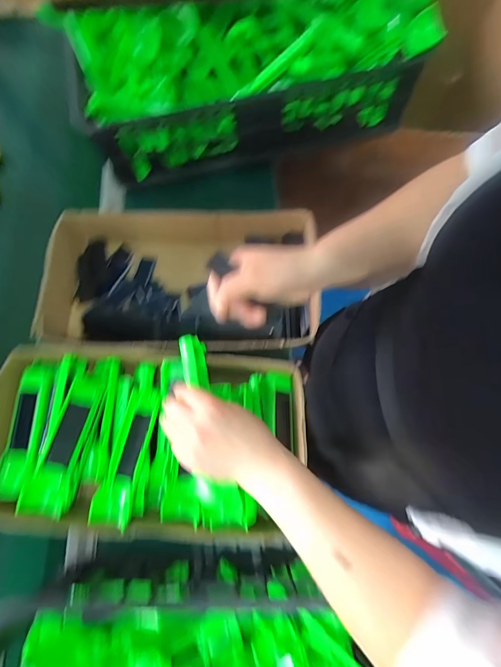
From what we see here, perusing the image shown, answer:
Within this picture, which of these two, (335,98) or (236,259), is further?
(335,98)

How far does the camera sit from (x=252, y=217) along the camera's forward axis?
0.538m

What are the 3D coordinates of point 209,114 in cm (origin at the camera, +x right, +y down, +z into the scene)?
(-6.7, -36.1, 53.4)

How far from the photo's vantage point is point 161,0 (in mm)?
437

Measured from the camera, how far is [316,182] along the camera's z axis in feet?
2.394

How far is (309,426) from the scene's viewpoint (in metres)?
0.420

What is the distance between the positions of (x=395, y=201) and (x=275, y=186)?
0.442 metres

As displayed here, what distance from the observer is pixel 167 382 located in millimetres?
450

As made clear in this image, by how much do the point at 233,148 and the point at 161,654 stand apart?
29.50 inches

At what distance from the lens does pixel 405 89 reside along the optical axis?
574mm

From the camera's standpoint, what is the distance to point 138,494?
0.412 metres

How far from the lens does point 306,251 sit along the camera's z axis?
306mm

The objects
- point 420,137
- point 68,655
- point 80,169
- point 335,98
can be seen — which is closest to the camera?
point 68,655

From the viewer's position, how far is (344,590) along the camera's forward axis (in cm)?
23.8

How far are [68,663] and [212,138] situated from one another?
0.760m

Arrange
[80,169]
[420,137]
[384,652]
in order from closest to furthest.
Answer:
[384,652], [420,137], [80,169]

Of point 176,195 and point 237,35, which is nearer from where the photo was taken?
point 237,35

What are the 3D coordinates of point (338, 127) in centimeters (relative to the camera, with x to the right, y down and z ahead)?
(17.0, -39.9, 62.7)

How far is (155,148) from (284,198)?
11.84 inches

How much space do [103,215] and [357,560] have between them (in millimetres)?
561

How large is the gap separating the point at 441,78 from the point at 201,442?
4.485ft

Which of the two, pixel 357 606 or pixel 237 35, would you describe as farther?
pixel 237 35

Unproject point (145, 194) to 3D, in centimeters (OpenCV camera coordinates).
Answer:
(-21.0, -27.8, 65.1)
